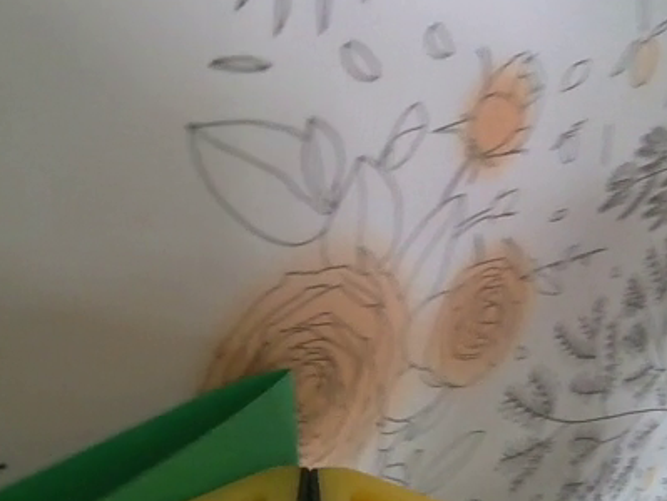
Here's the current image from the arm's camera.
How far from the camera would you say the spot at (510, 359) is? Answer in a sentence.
The depth is 0.138 metres.

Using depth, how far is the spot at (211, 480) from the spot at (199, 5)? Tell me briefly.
Best guess: 0.057 metres.

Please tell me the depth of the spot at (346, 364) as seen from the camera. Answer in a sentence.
I'd estimate 0.103 metres.

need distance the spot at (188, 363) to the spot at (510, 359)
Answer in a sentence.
The distance is about 0.079 metres.

